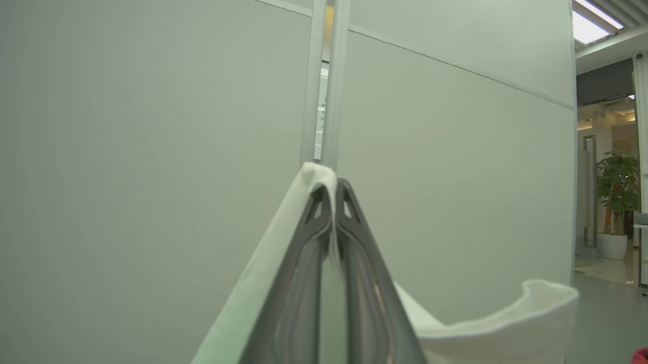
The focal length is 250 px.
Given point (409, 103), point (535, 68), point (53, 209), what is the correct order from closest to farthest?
point (53, 209) → point (409, 103) → point (535, 68)

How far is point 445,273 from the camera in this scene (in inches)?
24.26

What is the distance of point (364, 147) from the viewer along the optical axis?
0.560m

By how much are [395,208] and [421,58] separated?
15.04 inches

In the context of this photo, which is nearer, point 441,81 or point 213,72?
point 213,72

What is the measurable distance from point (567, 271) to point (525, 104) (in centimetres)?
53.8

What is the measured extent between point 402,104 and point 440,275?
1.432 ft

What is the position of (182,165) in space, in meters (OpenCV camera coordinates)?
(-0.258, -0.016, 0.446)

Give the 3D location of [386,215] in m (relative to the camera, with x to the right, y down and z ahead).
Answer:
(0.144, 0.095, 0.569)

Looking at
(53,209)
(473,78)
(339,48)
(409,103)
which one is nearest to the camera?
(53,209)

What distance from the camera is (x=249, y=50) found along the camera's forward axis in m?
0.480

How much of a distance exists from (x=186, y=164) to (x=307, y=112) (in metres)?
0.253

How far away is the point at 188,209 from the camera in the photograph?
448 millimetres

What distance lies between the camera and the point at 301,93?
0.512 meters

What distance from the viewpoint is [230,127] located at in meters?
0.471

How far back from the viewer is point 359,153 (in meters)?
0.553

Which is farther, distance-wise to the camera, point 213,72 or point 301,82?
point 301,82

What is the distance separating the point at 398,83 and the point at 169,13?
0.496 meters

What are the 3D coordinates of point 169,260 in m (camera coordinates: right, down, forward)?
(-0.279, 0.156, 0.437)

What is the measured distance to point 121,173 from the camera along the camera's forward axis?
416 millimetres

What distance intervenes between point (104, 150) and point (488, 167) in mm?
879

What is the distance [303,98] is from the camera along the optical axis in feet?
1.683

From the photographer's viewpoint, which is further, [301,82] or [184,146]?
[301,82]
